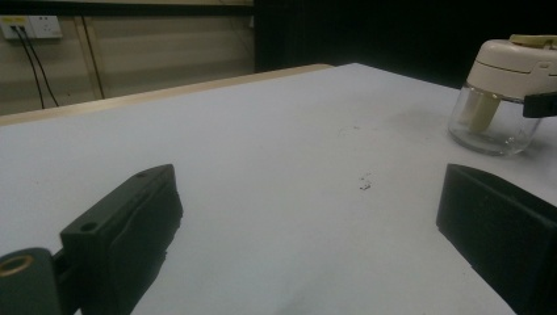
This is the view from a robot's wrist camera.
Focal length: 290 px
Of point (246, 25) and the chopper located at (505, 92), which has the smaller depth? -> That's the chopper located at (505, 92).
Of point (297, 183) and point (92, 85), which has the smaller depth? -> That's point (297, 183).
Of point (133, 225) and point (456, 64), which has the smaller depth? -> That's point (133, 225).
